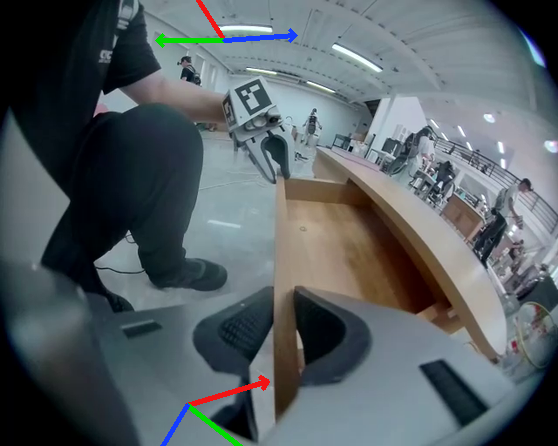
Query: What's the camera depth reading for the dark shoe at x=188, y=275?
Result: 35.9 cm.
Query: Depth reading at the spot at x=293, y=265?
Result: 19.6 cm.
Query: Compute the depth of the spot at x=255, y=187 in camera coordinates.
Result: 108.2 cm.
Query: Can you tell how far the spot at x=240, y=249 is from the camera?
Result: 60.0 cm.
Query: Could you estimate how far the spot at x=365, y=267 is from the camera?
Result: 19.7 cm.
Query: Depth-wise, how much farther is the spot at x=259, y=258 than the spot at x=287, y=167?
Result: 32.3 cm.
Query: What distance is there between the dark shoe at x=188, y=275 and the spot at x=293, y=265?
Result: 38.7 cm.
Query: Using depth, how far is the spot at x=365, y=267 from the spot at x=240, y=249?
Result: 53.8 cm.
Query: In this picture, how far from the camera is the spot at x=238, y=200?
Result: 88.9 cm.
